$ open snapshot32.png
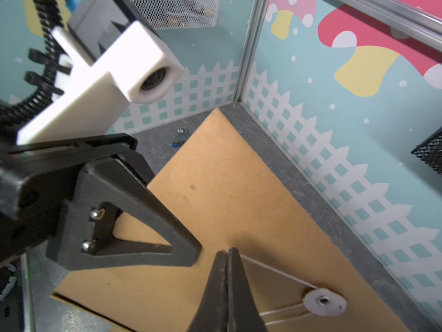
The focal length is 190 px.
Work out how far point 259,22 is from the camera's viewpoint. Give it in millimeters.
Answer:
588 mm
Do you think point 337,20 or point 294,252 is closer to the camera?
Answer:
point 294,252
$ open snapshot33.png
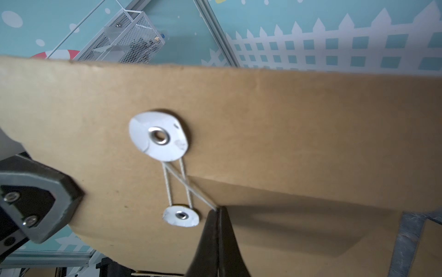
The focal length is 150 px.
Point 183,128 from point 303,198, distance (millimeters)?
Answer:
63 mm
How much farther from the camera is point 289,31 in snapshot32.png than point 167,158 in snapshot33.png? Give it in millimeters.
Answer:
461 mm
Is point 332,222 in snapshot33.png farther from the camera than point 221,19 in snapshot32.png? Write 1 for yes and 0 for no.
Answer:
0
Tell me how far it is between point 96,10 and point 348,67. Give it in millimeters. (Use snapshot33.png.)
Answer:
722 mm
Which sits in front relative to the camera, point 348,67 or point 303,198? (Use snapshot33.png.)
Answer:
point 303,198
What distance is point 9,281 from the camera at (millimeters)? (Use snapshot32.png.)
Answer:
359 mm
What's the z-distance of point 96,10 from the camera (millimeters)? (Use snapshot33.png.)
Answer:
428 mm
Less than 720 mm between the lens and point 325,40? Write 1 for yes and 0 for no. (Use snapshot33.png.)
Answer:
1
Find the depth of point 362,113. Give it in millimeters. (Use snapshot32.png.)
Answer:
443 mm
